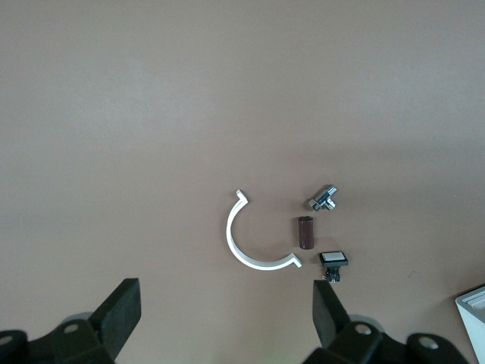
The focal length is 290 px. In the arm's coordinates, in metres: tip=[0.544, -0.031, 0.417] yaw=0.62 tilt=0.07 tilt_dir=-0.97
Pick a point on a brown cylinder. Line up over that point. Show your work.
Brown cylinder: at (305, 221)
Going straight down, the gripper lands at: (240, 181)
Offset right in the image ≈ 0.127 m
Offset up in the image ≈ -0.078 m
Image right, in the arm's axes = (cos(yaw), sin(yaw)) = (cos(0.62), sin(0.62)) = (0.814, 0.581)
Image up, in the arm's axes = (-sin(yaw), cos(yaw)) = (-0.581, 0.814)
Move = offset right × image right + offset up × image up = 0.127 × (0.814, 0.581) + (-0.078) × (-0.581, 0.814) = (0.149, 0.010) m
Target = tip + move = (0.544, -0.031) + (0.149, 0.010) = (0.693, -0.021) m
Length of the move = √(0.149² + 0.010²) = 0.149 m
Lined up before the move (within 0.02 m)? 0.149 ≥ 0.02, so no
